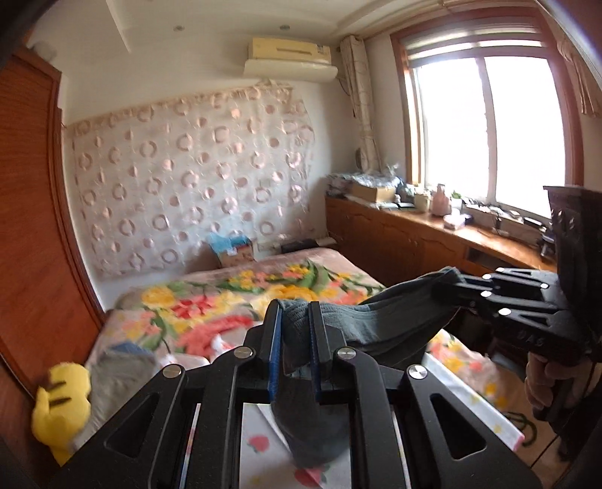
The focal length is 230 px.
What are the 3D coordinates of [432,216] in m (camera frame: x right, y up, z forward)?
(0.950, 0.257, 1.409)

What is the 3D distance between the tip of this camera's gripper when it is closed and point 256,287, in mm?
1109

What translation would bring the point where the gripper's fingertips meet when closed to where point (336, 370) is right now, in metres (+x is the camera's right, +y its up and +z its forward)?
(0.014, -0.005, -0.059)

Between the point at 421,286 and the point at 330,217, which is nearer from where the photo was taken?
the point at 421,286

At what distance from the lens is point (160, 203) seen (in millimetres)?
1653

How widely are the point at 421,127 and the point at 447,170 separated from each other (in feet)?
1.407

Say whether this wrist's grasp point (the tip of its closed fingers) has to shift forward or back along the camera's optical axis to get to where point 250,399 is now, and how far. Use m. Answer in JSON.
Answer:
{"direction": "back", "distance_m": 0.066}

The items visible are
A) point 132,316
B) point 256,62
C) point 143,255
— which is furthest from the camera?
point 143,255

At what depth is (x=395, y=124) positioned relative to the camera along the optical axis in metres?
1.661

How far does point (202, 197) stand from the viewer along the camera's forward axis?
1797mm

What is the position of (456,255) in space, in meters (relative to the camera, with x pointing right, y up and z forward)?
(0.940, -0.011, 1.122)

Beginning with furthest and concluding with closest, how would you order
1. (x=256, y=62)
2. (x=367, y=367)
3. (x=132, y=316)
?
(x=256, y=62)
(x=132, y=316)
(x=367, y=367)

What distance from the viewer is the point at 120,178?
56.26 inches

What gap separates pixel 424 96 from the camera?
139.7 centimetres

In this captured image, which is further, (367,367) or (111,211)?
(111,211)

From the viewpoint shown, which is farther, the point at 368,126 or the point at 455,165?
the point at 368,126

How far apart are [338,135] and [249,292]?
1.796m

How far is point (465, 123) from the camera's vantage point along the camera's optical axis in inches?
46.32

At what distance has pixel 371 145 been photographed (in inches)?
74.15

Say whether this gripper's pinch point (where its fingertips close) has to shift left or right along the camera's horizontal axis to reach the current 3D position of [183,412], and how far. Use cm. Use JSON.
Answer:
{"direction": "left", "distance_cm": 3.4}

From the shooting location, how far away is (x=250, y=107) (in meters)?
1.679

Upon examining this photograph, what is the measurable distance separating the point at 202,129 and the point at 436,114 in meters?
1.913

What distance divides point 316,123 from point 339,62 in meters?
0.755

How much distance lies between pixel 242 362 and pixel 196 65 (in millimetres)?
2240

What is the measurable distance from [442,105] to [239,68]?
1718 mm

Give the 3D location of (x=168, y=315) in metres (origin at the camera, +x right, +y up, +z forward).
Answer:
(-0.612, -0.300, 0.981)

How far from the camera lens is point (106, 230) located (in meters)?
1.499
